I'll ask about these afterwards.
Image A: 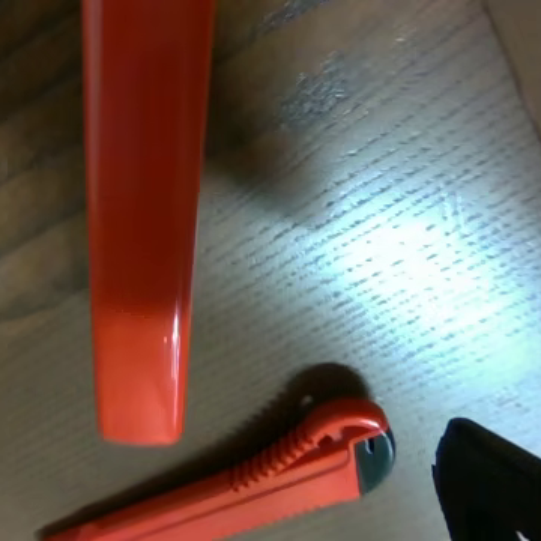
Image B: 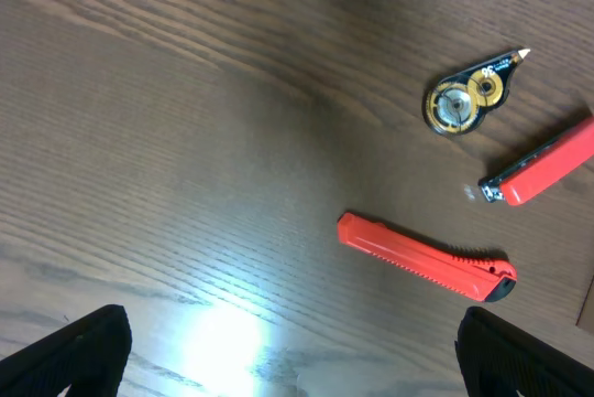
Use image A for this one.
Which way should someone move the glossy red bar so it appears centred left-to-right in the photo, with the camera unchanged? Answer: right
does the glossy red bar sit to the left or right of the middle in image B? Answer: right
